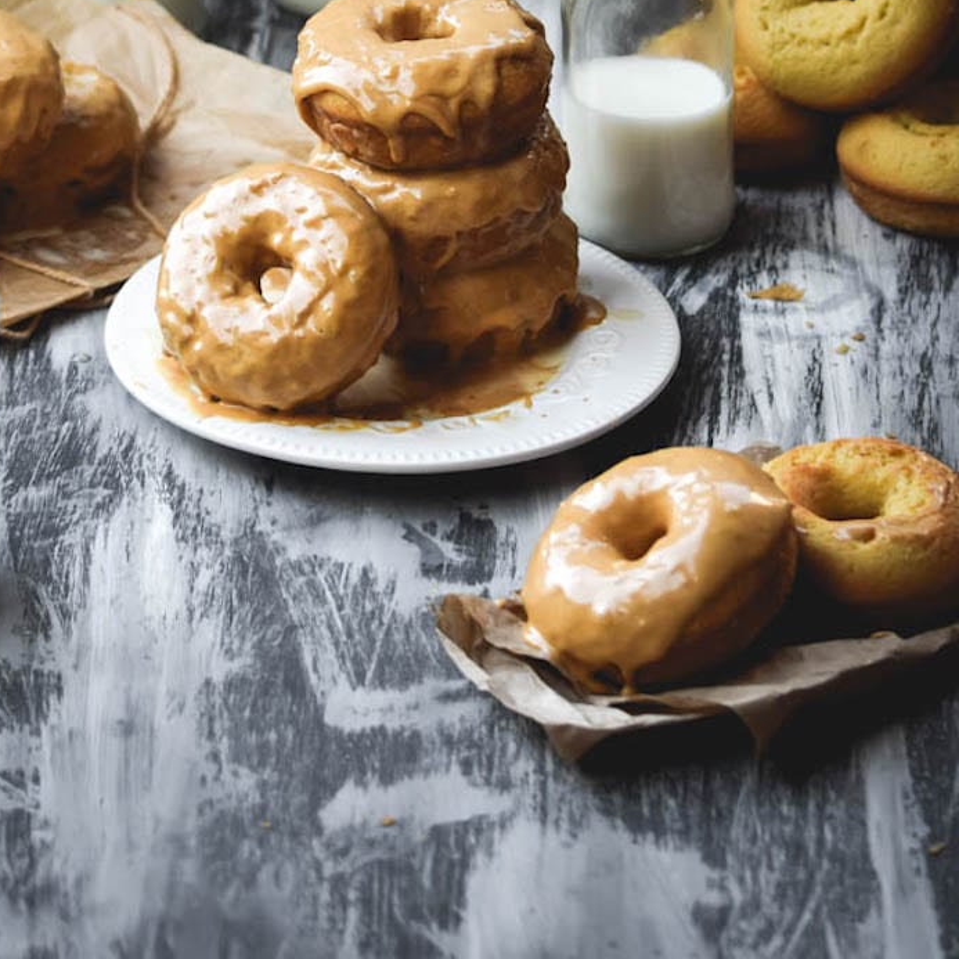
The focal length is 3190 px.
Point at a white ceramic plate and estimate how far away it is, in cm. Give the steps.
Position in the image: (435, 443)
Endpoints: (141, 403), (669, 378)
Span in pixels = √((669 - 141)² + (403 - 378)²) = 529 px
Real span ≈ 17.8 cm
Depth = focal length · real span / span in pixels = 3190 · 17.8 / 529 = 107.3 cm
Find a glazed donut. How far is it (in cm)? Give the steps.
Position in the image: (659, 569)
Endpoints: (540, 638), (785, 500)
Span in pixels = √((785 - 540)² + (638 - 500)²) = 281 px
Real span ≈ 8.5 cm
Depth = focal length · real span / span in pixels = 3190 · 8.5 / 281 = 96.5 cm
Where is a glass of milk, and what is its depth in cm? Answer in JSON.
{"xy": [648, 49], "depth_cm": 120.2}
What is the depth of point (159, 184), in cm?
124.1
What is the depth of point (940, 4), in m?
1.20
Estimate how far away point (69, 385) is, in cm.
111.7
